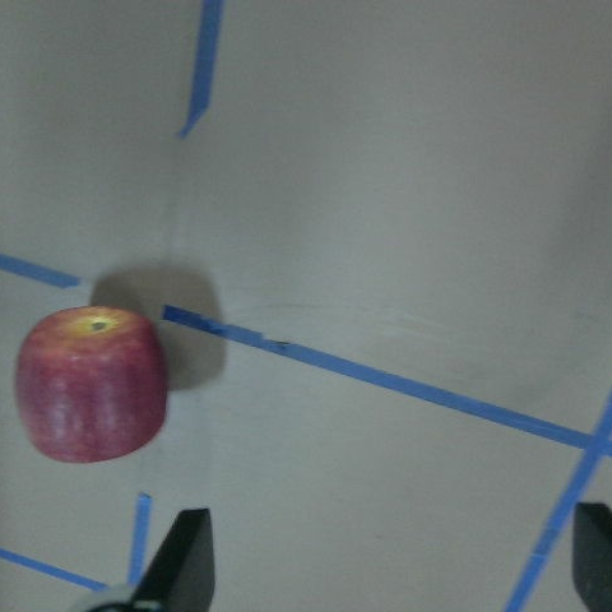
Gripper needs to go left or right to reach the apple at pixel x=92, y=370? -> Left
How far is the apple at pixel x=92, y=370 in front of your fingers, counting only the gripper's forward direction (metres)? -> 0.13 m
